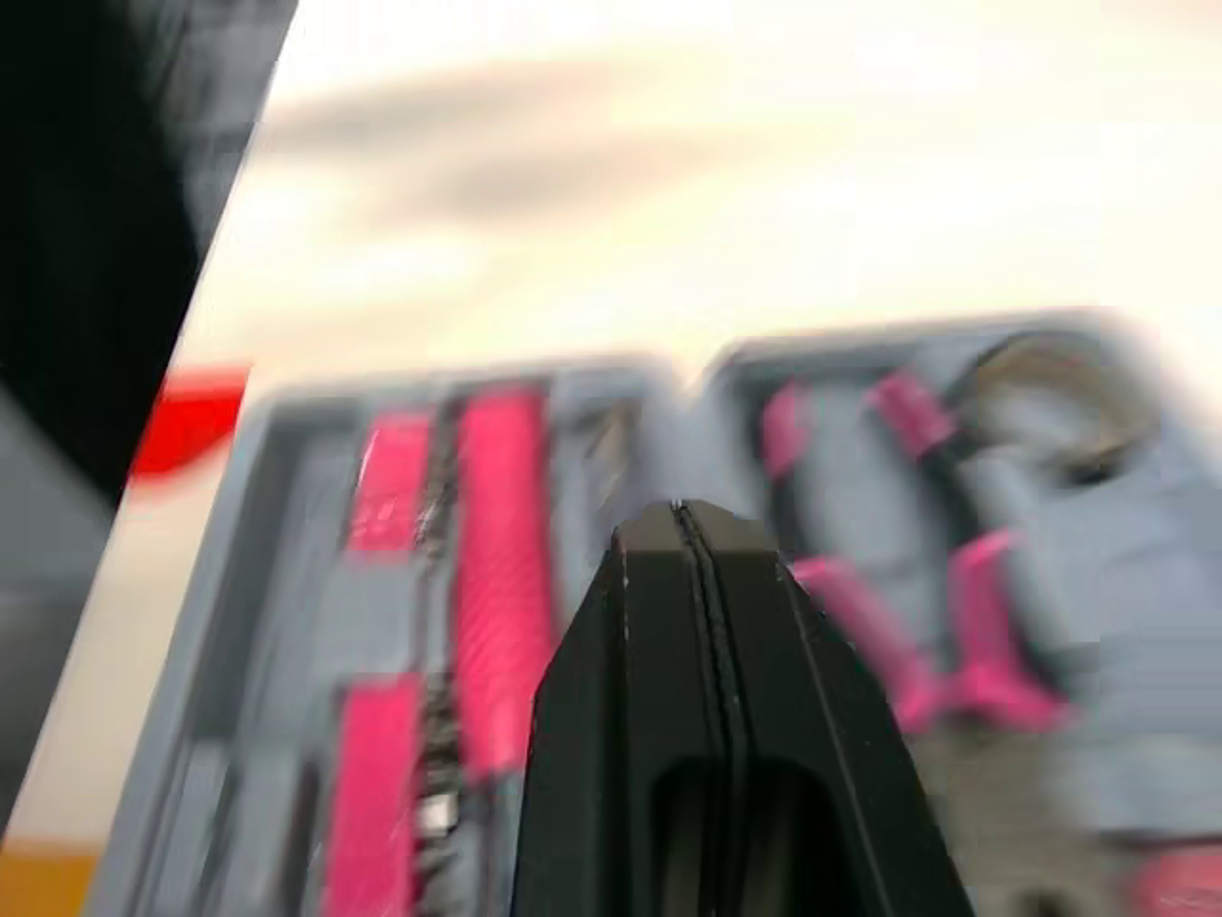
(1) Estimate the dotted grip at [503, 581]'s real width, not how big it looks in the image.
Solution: 22 millimeters
